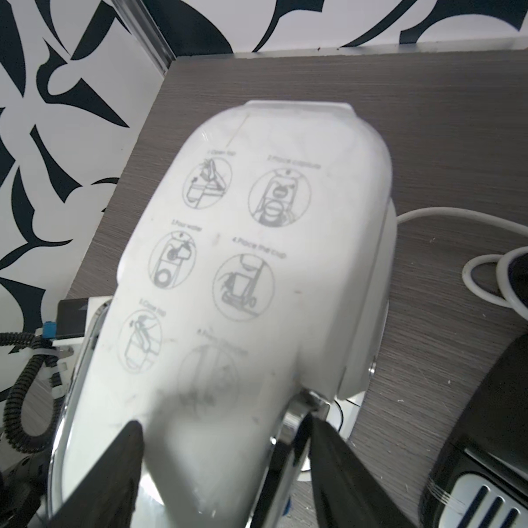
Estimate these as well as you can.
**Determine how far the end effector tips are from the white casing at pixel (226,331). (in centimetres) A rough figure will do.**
3 cm

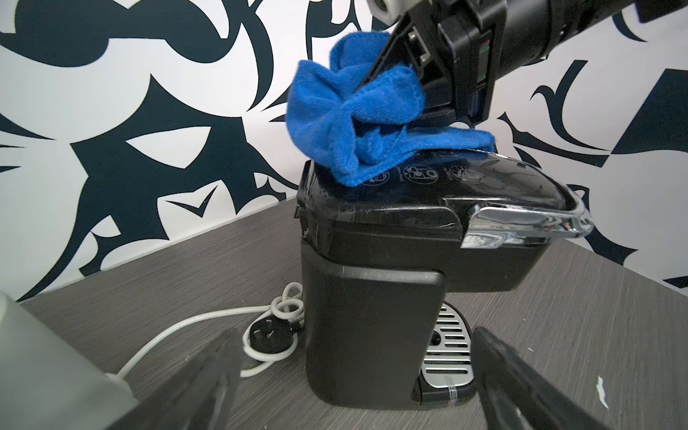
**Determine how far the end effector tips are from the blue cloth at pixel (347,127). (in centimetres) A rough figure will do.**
10 cm

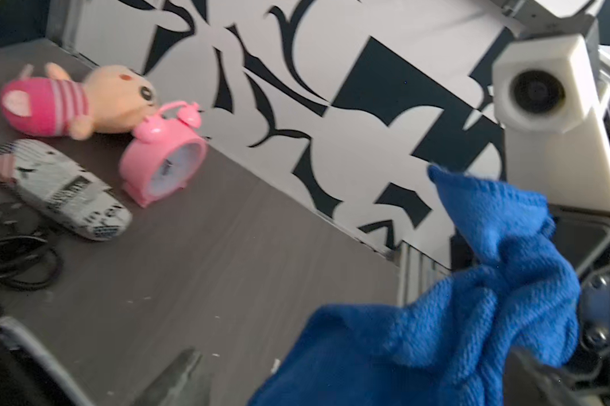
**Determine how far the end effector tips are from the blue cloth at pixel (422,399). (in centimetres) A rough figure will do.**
4 cm

